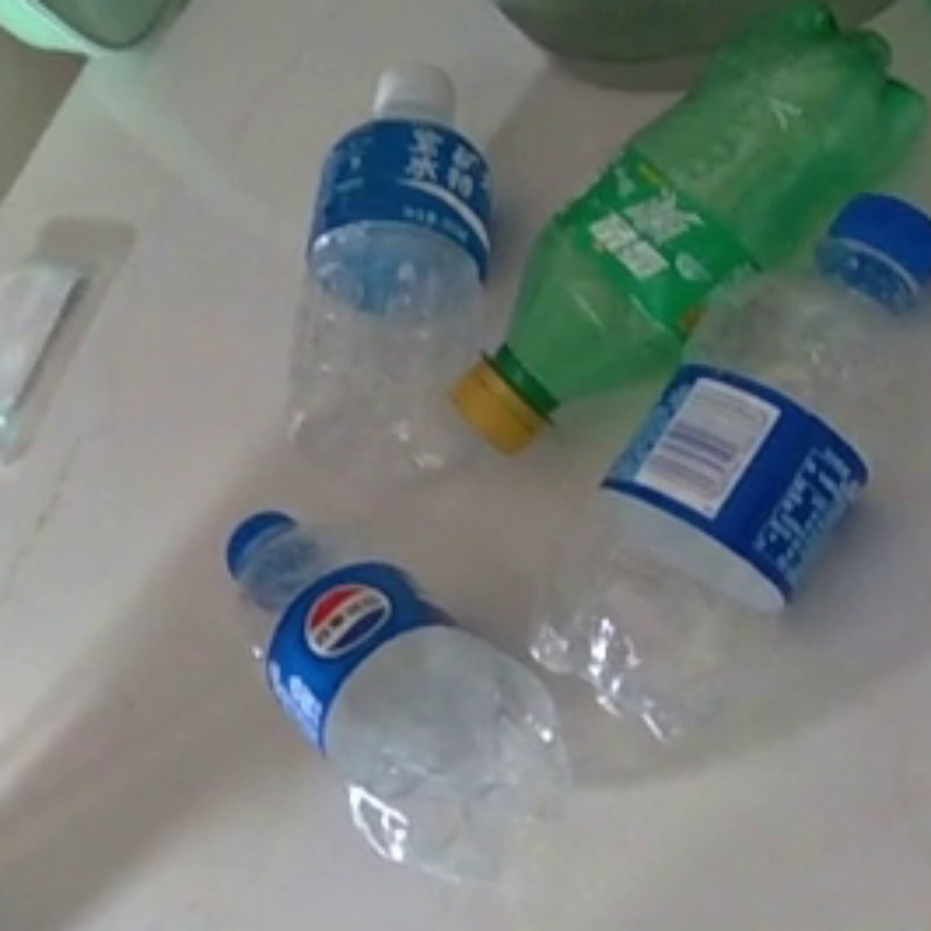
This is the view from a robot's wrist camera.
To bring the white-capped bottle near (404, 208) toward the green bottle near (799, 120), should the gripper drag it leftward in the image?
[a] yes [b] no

b

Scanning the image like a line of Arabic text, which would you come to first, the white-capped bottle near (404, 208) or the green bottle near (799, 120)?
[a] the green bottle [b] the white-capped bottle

a

